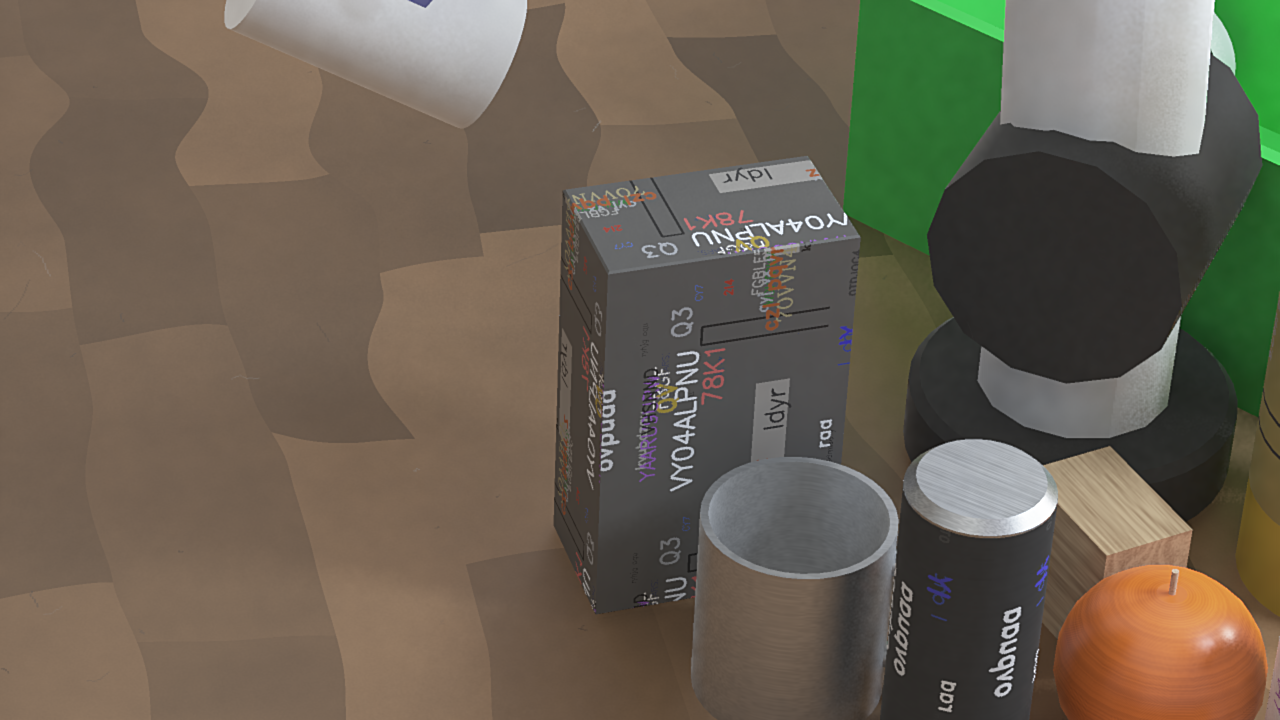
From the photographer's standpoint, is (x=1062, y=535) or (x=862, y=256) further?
(x=862, y=256)

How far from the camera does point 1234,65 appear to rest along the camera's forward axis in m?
1.636

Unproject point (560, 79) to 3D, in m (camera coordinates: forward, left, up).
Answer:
(1.684, 0.038, 0.132)

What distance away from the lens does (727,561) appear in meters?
1.272

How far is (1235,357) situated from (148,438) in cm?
44.8

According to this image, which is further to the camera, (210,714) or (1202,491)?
(1202,491)

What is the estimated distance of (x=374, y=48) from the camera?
1.456 m

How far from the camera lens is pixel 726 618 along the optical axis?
4.220 feet

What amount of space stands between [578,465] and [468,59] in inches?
8.04

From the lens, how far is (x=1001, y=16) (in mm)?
1618

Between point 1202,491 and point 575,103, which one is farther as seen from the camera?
point 575,103

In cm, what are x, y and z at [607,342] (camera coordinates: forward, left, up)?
(128.8, 1.2, 0.6)

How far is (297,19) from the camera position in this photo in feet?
4.743

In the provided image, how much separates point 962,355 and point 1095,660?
8.47 inches

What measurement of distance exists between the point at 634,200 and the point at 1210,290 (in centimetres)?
28.8

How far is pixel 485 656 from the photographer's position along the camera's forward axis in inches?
52.76

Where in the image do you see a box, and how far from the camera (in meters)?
[691,358], 1.304 meters

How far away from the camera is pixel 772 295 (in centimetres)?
129.9
